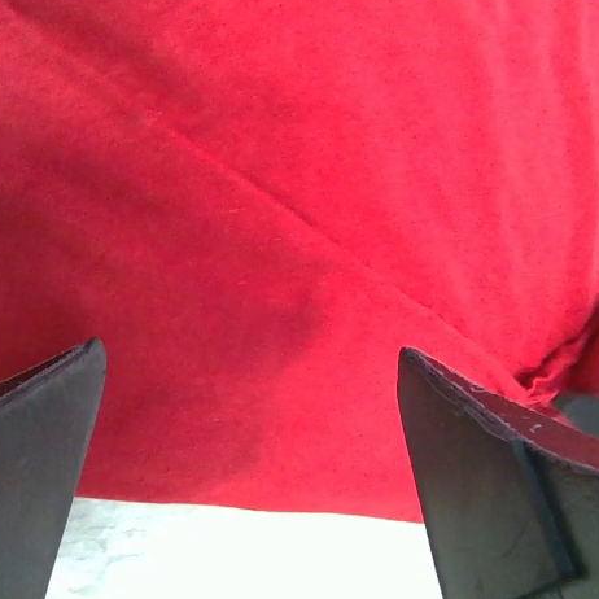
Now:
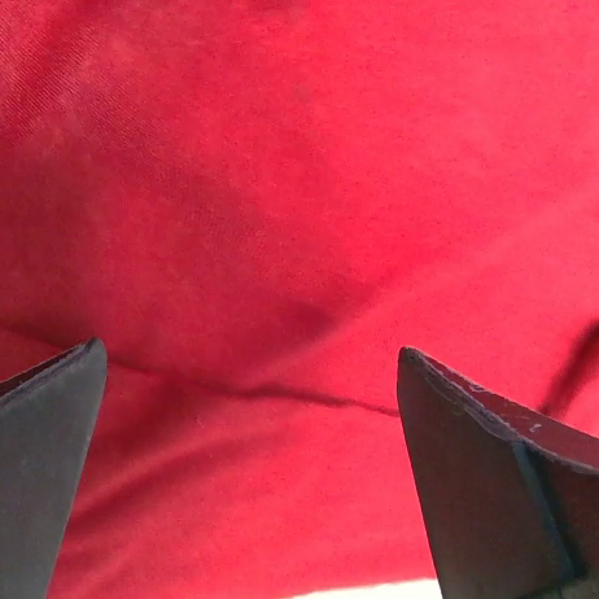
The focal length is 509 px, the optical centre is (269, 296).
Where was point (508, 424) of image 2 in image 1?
on the gripper
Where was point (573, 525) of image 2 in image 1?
on the gripper
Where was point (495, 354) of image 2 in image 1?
hidden
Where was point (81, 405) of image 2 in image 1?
on the gripper
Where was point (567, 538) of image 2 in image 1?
on the gripper
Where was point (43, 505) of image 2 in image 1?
on the gripper
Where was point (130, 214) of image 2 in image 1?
hidden
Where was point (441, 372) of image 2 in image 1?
on the gripper
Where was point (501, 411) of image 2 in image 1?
on the gripper
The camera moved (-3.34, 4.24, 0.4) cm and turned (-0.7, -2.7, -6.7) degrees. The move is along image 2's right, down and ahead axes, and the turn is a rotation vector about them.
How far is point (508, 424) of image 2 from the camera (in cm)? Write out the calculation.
Same point in image 1: it moves with the camera, so can't triangulate
Estimated depth: about 8.8 cm
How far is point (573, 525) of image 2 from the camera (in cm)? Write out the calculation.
Same point in image 1: it moves with the camera, so can't triangulate
Estimated depth: about 6.2 cm
